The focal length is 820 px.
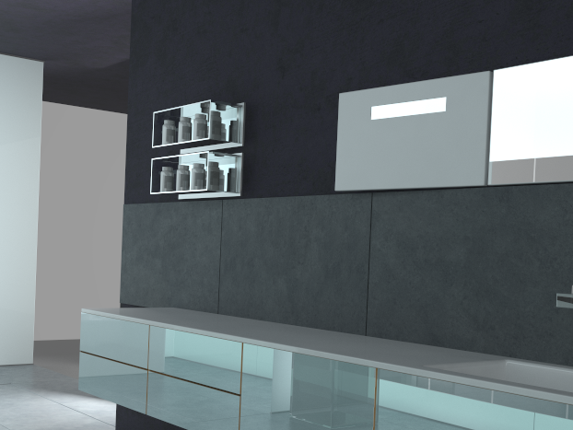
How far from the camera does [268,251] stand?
510 centimetres

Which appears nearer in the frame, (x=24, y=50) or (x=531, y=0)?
(x=531, y=0)

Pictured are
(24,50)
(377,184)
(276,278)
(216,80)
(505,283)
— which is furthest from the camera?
(24,50)

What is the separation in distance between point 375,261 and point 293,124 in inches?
43.8

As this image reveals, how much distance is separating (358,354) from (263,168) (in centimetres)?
200

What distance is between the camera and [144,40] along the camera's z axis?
21.4 ft

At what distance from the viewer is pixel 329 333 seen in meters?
4.42

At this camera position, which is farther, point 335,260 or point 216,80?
point 216,80

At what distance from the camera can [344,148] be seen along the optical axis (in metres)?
4.46

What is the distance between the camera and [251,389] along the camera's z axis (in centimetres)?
395

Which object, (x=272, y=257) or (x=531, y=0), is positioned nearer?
(x=531, y=0)

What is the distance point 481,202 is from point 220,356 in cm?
151

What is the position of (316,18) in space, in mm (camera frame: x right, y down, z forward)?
(175, -1150, 4911)

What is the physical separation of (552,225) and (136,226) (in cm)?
369

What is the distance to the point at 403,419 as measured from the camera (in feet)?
10.4

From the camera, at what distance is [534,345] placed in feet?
11.7

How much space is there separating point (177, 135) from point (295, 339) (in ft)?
7.83

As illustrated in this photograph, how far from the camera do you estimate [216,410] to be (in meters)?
4.17

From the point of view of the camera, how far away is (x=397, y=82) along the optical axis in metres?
4.36

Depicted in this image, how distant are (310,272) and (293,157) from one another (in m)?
0.72

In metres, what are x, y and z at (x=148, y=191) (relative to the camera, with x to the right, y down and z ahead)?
(-1.07, -0.18, 6.35)

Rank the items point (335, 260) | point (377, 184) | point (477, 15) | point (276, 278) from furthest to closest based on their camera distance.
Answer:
1. point (276, 278)
2. point (335, 260)
3. point (377, 184)
4. point (477, 15)

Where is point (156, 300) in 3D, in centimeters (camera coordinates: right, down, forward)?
(-99, 65, 613)
